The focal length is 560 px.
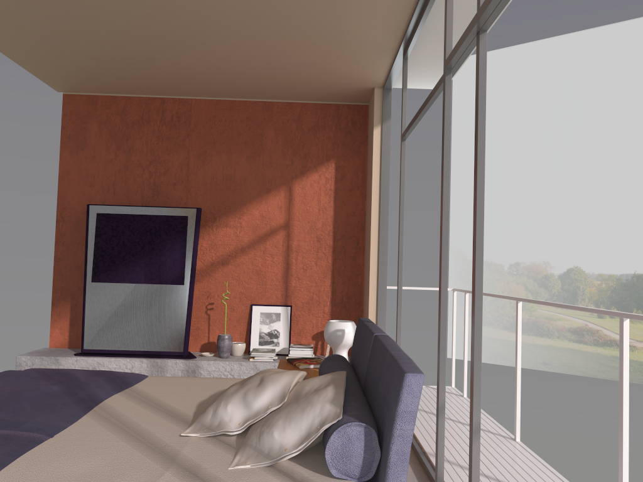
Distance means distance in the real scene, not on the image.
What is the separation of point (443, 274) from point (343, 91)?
11.5 feet

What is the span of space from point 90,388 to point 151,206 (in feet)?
10.9

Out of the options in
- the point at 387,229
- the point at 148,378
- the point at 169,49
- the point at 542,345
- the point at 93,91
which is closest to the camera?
the point at 148,378

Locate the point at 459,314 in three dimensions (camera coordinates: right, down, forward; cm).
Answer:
(573, 303, 2304)

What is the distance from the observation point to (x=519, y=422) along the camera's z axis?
12.9ft

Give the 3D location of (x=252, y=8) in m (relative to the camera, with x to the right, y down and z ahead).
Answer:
(-0.51, -1.73, 4.13)

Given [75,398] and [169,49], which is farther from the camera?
[169,49]

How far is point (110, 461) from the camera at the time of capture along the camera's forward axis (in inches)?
74.9

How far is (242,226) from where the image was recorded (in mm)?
6305

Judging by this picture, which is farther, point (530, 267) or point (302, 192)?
point (530, 267)

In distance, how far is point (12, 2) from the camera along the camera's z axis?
4.15 meters

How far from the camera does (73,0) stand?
4096 mm

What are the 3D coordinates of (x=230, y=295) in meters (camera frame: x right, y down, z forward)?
(-1.03, 0.61, 6.27)

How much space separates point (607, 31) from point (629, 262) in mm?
8381

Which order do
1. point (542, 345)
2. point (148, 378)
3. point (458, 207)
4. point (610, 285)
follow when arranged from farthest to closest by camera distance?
point (458, 207), point (542, 345), point (610, 285), point (148, 378)

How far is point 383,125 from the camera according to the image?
5780mm

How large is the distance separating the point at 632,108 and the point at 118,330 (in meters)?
19.7

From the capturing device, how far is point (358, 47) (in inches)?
189

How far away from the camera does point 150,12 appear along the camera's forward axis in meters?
4.24

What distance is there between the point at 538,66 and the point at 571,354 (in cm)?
1102

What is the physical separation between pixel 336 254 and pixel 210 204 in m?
1.54

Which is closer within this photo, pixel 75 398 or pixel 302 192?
pixel 75 398

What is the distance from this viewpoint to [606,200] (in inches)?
782
